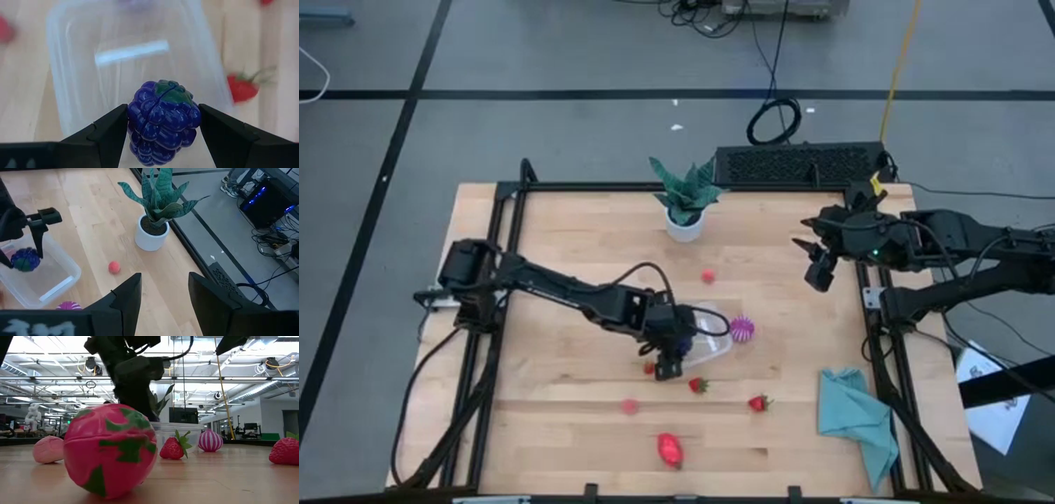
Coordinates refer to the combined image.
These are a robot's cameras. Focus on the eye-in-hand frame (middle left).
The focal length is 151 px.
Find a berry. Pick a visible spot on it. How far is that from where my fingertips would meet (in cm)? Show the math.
Where the fingertips would meet: at (164, 278), depth ≈ 10.9 cm
Berry: at (25, 259), depth ≈ 30.3 cm
Ahead = object depth − fingertip depth = 30.3 − 10.9 = 19.4 cm
Right of the fingertips ≈ -26.3 cm
Down from the fingertips ≈ -0.5 cm
Straight-line distance = √(ahead² + right² + down²) = √(19.4² + (-26.3)² + (-0.5)²) = 32.7 cm
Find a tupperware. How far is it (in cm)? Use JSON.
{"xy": [44, 277], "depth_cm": 36.3}
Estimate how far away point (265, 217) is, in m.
2.019
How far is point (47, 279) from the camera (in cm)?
36.3
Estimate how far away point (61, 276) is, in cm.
37.4
